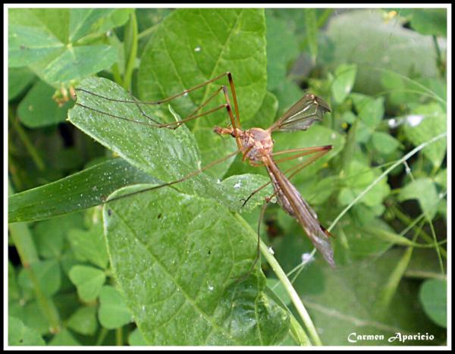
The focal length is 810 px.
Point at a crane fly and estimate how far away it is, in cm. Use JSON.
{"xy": [250, 151], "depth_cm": 13.0}
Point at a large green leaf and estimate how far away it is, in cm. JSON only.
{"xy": [154, 143], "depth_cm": 11.1}
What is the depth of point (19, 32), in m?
0.137
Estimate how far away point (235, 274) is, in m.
0.106
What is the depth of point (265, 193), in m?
0.121
